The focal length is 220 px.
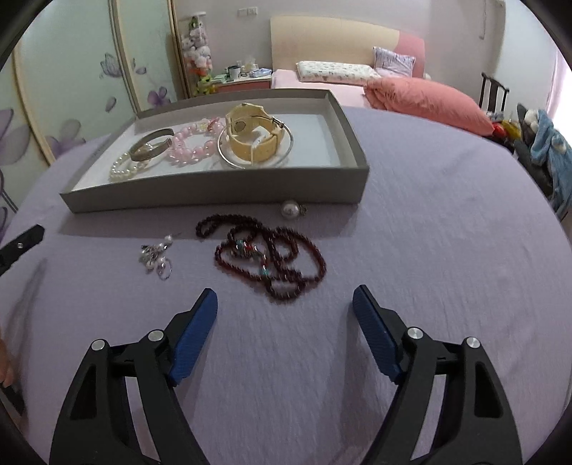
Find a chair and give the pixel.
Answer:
(495,91)

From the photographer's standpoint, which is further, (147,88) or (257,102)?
(147,88)

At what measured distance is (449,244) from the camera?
0.451 feet

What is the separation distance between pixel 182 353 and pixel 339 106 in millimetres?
264

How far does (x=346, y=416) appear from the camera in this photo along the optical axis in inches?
3.05

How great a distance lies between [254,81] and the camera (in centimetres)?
145.8

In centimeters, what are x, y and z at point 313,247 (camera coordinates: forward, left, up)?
(13.8, -1.7, -1.0)

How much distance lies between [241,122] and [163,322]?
0.195 meters

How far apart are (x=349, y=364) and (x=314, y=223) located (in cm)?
9.5

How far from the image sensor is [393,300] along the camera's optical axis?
0.115 meters

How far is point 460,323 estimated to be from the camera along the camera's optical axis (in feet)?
0.325

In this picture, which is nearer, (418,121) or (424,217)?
(424,217)

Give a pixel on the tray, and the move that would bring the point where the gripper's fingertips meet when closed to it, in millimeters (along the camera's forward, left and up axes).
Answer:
(214, 193), offset (25, 53, 65)

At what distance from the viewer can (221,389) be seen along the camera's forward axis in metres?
0.088

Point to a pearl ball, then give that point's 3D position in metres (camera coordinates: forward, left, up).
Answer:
[290,209], at (0.151, -0.003, 0.015)

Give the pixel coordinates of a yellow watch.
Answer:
[254,133]

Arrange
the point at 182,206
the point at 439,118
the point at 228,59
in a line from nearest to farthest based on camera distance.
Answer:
the point at 182,206 < the point at 439,118 < the point at 228,59

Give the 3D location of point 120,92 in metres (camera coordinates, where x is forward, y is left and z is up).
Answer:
(0.871, 1.035, 0.870)

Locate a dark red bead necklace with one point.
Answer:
[272,253]

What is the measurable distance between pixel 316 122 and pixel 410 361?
0.889ft

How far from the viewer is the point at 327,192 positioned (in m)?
0.153

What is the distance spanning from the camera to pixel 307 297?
0.120 metres
